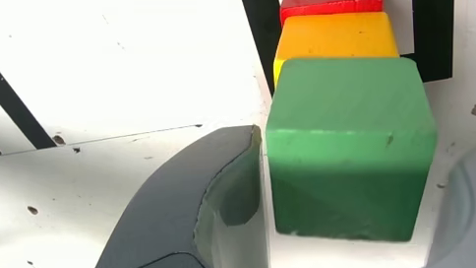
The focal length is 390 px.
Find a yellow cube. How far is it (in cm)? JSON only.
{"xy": [336, 35], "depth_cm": 13.4}
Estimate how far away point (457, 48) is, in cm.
18.9
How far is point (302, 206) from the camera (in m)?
0.10
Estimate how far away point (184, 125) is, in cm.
25.0
